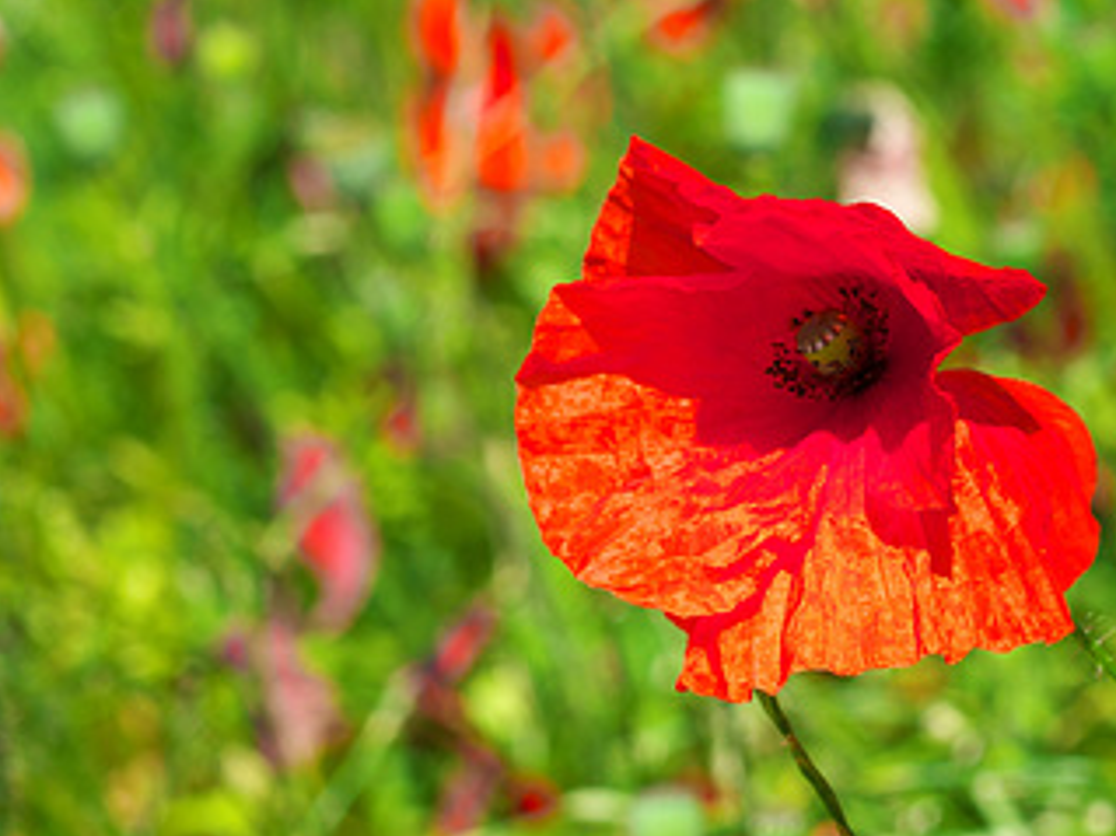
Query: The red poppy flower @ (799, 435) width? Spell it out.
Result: Six centimetres.
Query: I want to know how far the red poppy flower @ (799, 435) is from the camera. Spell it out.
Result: Forty-one centimetres.
